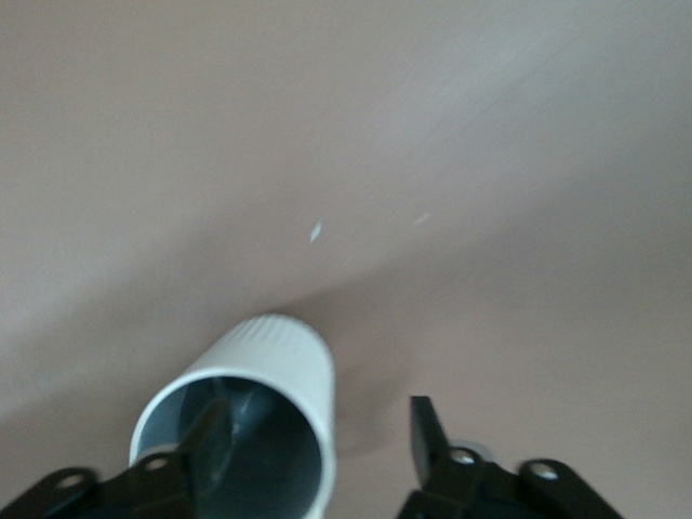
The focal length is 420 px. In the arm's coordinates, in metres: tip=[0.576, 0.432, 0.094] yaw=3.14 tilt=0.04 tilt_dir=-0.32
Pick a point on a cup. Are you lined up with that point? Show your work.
Cup: at (283, 362)
Going straight down, the gripper lands at: (321, 410)
Error right in the picture ≈ -0.019 m
Error up in the picture ≈ 0.011 m
Picture right, in the arm's axes = (cos(yaw), sin(yaw)) = (cos(3.14), sin(3.14)) = (-1.000, 0.002)
Picture up, in the arm's axes = (-sin(yaw), cos(yaw)) = (-0.002, -1.000)
Move = error right × picture right + error up × picture up = -0.019 × (-1.000, 0.002) + 0.011 × (-0.002, -1.000) = (0.019, -0.011) m
Target = tip + move = (0.576, 0.432) + (0.019, -0.011) = (0.595, 0.421) m
Length of the move = √(0.019² + (-0.011)²) = 0.022 m
Lined up (within 0.02 m)? 0.022 ≥ 0.02, so no
